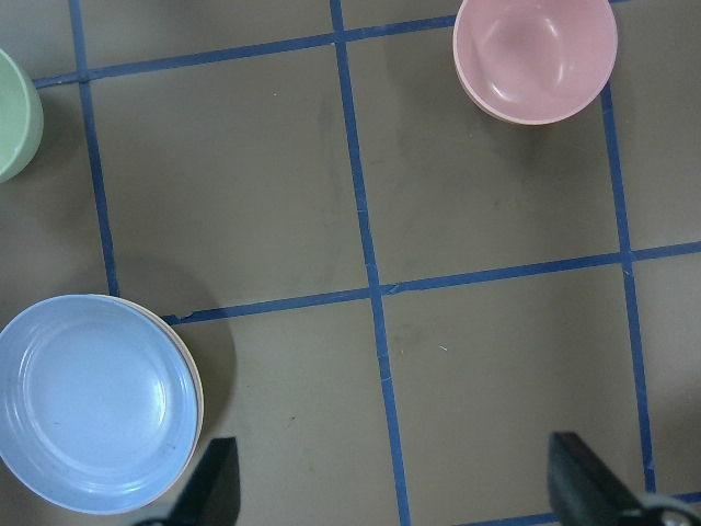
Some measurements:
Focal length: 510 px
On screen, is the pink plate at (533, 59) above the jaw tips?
yes
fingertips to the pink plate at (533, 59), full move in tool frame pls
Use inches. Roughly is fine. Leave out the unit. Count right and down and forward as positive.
6, -8, 13
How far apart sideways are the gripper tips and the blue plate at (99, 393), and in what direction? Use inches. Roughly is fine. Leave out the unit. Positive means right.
-10
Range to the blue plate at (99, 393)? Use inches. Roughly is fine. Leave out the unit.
19
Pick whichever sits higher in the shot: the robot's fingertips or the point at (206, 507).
the robot's fingertips
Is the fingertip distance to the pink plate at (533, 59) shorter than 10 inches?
no
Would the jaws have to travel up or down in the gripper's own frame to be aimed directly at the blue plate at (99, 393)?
down
